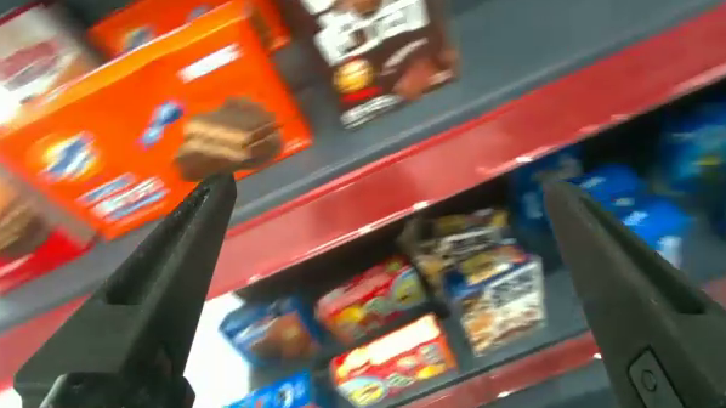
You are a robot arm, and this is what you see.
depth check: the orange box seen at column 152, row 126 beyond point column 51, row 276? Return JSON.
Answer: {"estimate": false}
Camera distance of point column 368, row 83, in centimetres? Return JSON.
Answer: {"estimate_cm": 26.9}
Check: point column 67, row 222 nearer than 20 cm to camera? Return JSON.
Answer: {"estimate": false}
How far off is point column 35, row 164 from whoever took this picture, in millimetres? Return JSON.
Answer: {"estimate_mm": 256}
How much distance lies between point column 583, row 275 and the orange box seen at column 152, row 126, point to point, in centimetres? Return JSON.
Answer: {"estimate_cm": 25.7}
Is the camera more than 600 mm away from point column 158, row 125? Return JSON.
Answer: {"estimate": false}
